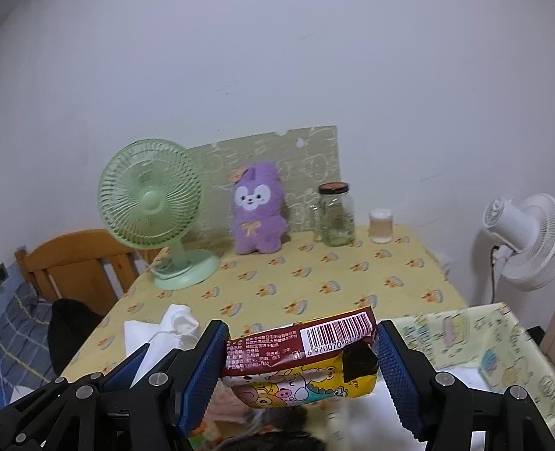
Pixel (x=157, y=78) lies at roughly 24.9 in from the camera.
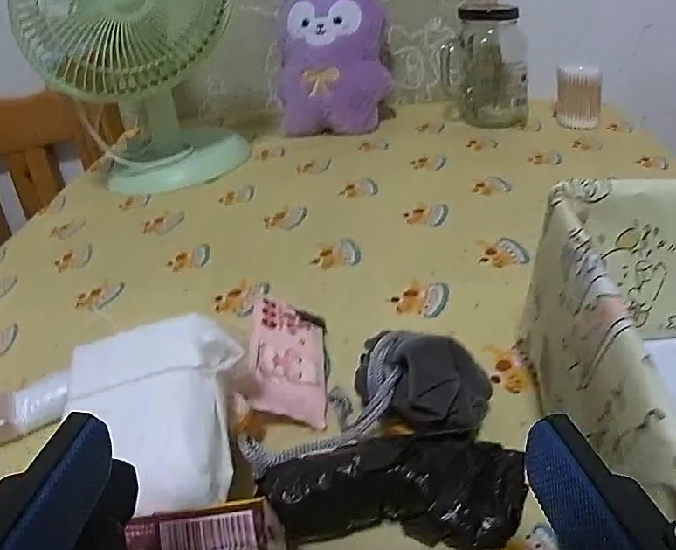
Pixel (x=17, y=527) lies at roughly 2.7 in from the camera.
